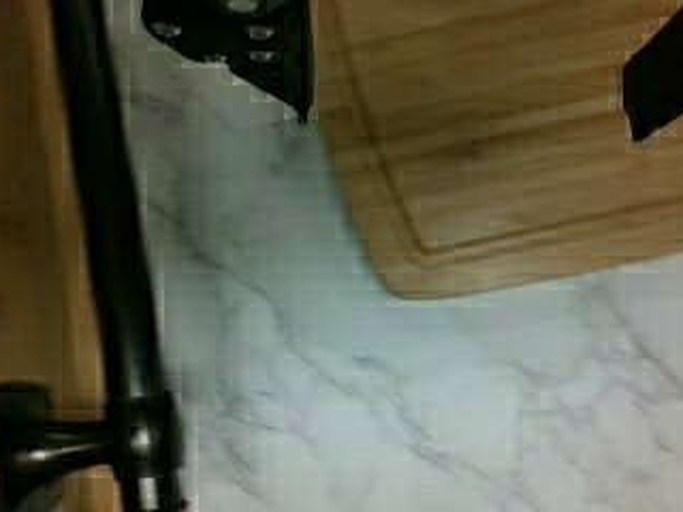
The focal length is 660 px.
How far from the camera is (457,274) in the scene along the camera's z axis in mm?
306

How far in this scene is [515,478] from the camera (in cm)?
30.9

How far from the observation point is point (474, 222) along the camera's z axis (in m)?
0.307

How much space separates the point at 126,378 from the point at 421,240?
14.4 centimetres

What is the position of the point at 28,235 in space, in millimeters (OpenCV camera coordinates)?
(-133, -9, 279)

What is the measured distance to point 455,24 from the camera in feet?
1.033

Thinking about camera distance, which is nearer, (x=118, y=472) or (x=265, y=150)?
(x=118, y=472)

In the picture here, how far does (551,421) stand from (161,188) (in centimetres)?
22.2

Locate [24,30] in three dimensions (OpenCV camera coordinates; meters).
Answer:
(-0.149, -0.106, 0.309)

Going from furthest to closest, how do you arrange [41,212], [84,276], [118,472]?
[84,276] → [41,212] → [118,472]

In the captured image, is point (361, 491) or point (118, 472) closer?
point (118, 472)

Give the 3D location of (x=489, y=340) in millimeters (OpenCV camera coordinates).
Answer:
(71, 40, 316)

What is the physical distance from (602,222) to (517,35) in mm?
97

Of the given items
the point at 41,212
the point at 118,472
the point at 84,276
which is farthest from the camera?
the point at 84,276

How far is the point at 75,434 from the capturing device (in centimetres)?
23.3

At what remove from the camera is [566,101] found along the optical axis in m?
0.308

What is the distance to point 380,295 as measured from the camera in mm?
322

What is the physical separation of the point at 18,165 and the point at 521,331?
23.9cm

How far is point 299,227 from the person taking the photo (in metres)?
0.328

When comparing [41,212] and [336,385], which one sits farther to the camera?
[336,385]

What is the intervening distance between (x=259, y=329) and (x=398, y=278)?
0.074 metres

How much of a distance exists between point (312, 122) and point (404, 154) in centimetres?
5.3

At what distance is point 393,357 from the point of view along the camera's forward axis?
12.53 inches
